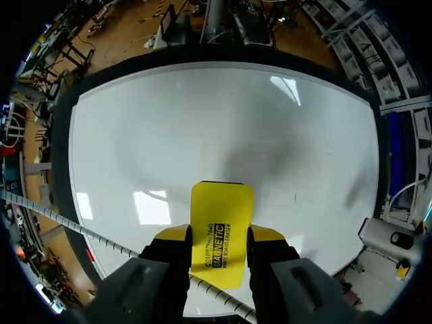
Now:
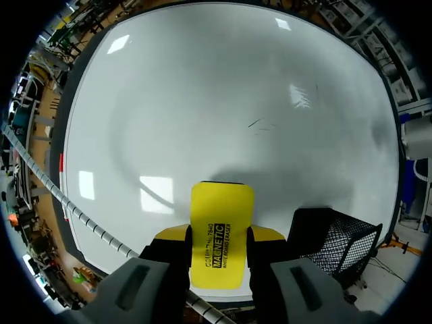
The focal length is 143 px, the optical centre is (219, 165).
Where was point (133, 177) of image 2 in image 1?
hidden
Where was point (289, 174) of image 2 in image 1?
hidden
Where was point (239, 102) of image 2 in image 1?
hidden
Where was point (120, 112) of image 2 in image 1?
[137, 239]
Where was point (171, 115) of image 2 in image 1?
hidden
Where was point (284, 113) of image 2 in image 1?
hidden
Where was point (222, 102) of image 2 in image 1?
hidden
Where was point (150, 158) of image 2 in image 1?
hidden
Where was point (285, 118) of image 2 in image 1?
hidden
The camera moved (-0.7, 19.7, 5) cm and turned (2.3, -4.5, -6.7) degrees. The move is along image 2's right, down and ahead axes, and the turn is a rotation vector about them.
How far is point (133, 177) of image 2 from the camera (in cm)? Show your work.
Same point in image 1: hidden, so can't triangulate
Depth by eye ≈ 15.3 cm
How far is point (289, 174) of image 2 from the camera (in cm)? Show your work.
Same point in image 1: hidden, so can't triangulate
Depth by eye ≈ 15.4 cm
